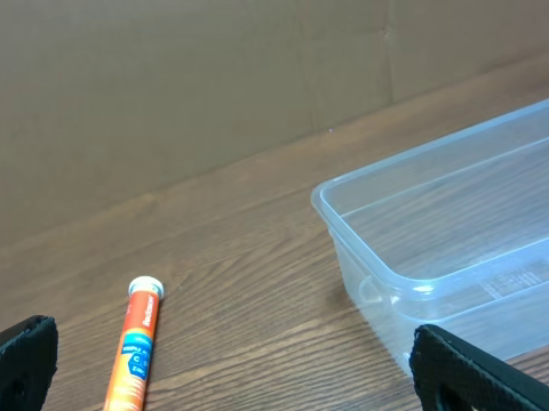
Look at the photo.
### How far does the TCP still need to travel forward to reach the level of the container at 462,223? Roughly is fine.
about 24 cm

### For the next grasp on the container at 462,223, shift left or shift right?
right

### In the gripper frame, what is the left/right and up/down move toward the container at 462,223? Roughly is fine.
right 22 cm, down 9 cm

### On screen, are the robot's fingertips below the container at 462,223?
yes

